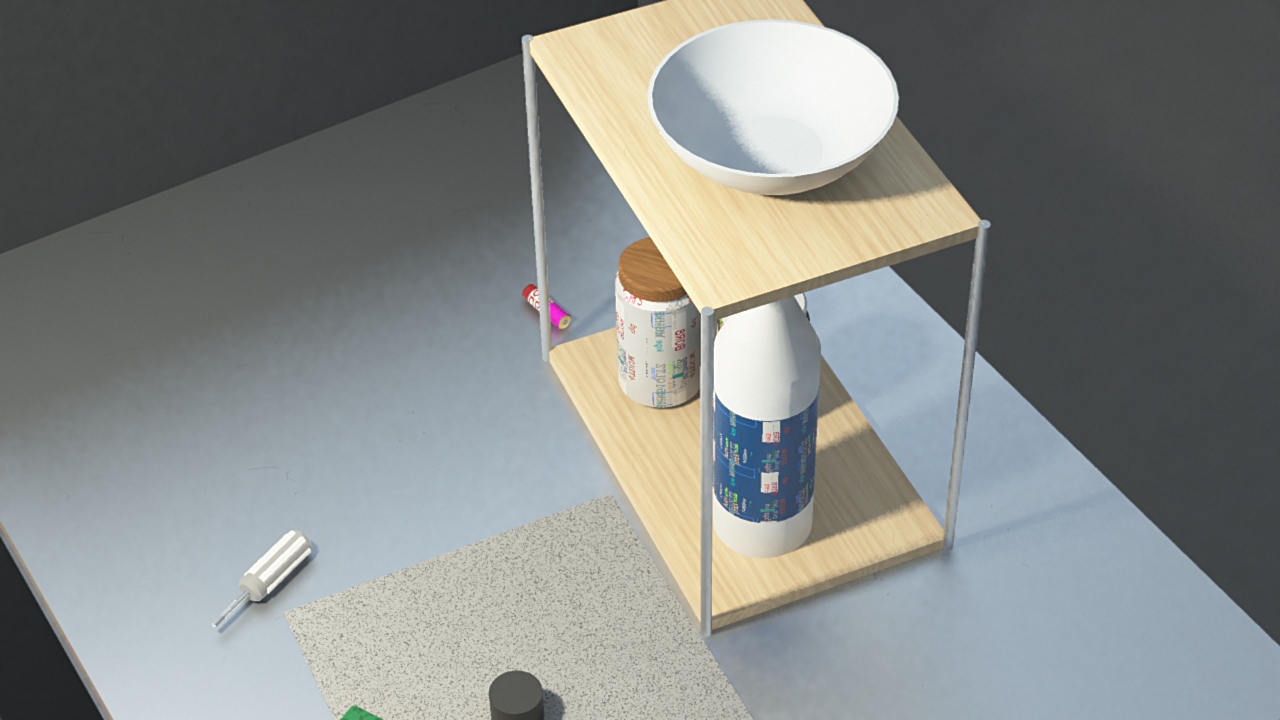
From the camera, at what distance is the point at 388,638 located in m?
1.769

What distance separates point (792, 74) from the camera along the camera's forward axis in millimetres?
1676

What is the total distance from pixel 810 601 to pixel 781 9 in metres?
0.440

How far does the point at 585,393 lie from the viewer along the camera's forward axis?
1931 millimetres

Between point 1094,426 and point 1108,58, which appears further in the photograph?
point 1108,58

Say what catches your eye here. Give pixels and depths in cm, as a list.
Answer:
- bottle [765, 429]: 170.5 cm
- battery [555, 309]: 199.6 cm

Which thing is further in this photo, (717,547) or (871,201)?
(717,547)

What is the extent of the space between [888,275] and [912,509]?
276 millimetres

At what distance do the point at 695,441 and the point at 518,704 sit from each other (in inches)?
11.78

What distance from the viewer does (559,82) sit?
5.599 feet

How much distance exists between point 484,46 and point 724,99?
24.03 inches

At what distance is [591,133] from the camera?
1.666 meters

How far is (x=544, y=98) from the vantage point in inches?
87.30

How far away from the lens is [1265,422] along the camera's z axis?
126.12 inches

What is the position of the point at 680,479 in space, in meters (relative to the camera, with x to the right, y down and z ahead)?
(0.032, 0.093, 1.863)

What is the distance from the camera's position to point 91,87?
2.022 m

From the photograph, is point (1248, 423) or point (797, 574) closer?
point (797, 574)

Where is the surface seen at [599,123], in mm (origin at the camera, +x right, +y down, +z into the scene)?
(-28, -165, 1673)
